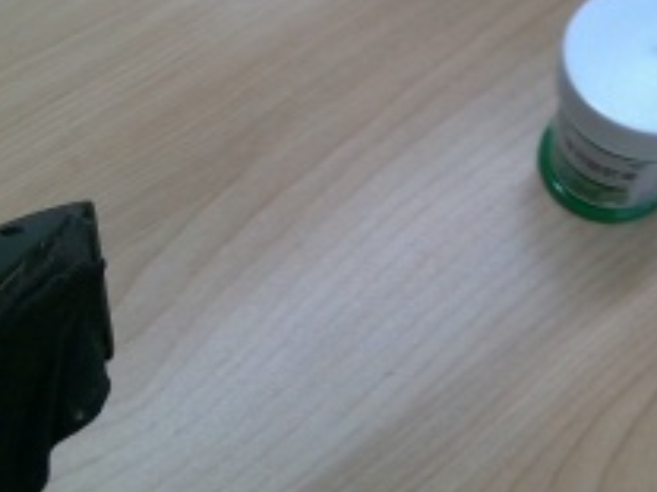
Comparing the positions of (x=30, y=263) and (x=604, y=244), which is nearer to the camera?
(x=30, y=263)

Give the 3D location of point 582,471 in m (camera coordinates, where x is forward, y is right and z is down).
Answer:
(0.165, 0.062, 0.055)

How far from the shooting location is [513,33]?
20.9cm

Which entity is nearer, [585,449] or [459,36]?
[585,449]

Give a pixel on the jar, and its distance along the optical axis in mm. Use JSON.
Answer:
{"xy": [655, 99], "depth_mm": 138}

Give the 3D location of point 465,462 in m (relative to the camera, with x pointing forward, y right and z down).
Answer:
(0.171, 0.035, 0.054)

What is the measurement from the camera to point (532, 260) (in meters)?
0.18

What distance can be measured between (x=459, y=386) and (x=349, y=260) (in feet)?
0.15

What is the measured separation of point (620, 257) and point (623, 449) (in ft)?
0.16

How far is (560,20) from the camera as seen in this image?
20.8 centimetres

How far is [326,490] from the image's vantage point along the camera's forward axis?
0.17 m

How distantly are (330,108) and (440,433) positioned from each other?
102mm

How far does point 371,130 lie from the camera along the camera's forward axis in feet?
0.68

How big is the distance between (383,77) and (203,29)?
0.214 ft

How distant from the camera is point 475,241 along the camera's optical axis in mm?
189

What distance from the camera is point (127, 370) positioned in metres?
0.20

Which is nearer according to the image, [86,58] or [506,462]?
[506,462]

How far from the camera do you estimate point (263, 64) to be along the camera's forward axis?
0.726 feet
